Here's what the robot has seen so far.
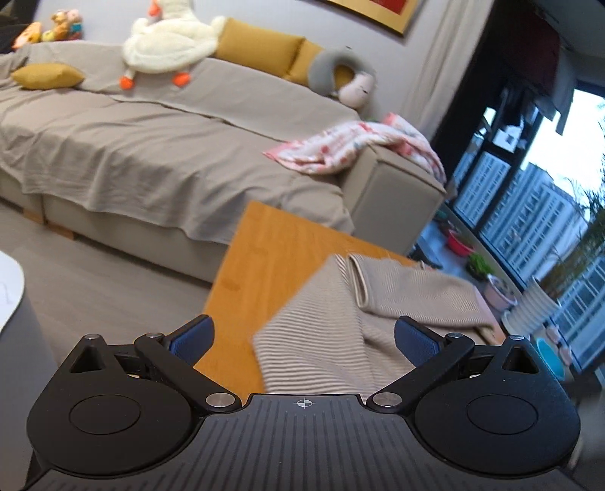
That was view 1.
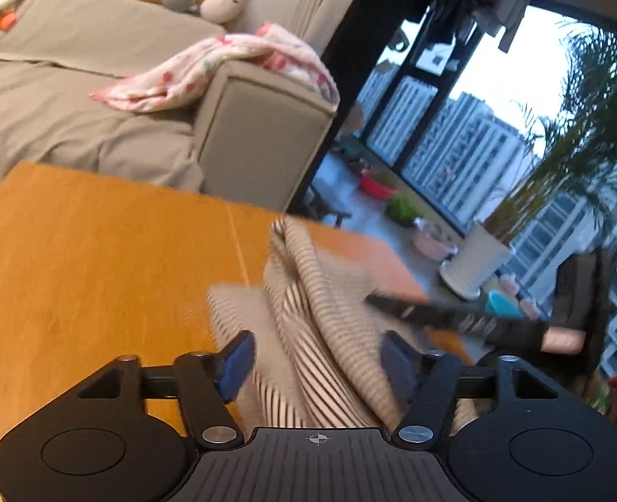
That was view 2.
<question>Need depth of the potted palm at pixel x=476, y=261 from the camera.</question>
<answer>Roughly 67.4 inches.</answer>
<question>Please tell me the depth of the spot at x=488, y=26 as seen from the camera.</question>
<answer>Approximately 62.6 inches.</answer>
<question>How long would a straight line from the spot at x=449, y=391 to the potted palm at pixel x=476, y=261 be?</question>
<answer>My estimate is 73.8 inches.</answer>
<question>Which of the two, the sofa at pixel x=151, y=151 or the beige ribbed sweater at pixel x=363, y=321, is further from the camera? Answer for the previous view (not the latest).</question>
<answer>Looks like the sofa.</answer>
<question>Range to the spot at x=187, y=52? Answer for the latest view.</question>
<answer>It's 26.4 inches away.</answer>
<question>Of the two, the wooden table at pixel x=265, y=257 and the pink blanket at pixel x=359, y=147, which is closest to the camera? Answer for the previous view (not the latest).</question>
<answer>The wooden table is the nearer one.</answer>
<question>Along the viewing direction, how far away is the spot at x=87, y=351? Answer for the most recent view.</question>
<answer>I'd estimate 6.7 inches.</answer>
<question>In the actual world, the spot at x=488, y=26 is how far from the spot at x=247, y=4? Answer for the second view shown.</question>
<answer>approx 63.2 inches</answer>
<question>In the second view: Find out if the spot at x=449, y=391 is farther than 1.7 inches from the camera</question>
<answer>Yes</answer>
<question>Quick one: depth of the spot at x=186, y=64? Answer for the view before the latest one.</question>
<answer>Somewhere near 39.6 inches.</answer>
